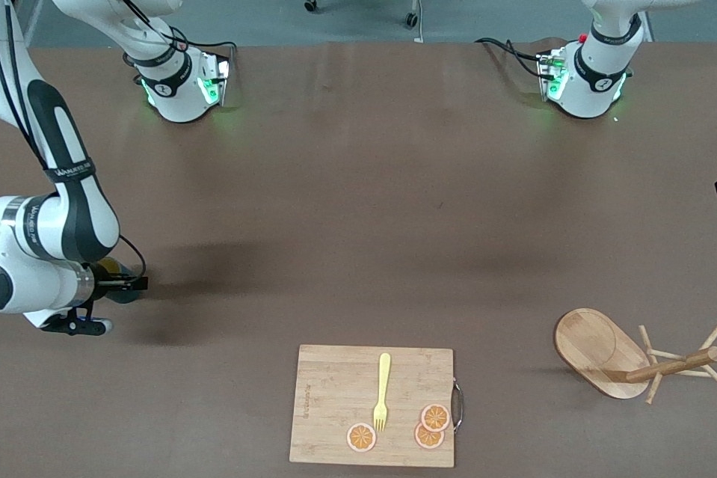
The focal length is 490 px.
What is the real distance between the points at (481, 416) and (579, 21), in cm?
219.1
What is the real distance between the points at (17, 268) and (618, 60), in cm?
121.3
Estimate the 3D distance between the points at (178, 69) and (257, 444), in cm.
87.2
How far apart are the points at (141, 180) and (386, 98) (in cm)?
65.7
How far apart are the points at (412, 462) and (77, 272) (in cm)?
69.8
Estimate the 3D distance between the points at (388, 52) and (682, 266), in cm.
91.5
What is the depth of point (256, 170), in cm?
123.9
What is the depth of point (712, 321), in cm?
108.3
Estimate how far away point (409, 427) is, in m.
0.997
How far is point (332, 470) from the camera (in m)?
0.987
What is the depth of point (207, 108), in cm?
129.6
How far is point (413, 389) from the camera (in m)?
1.026
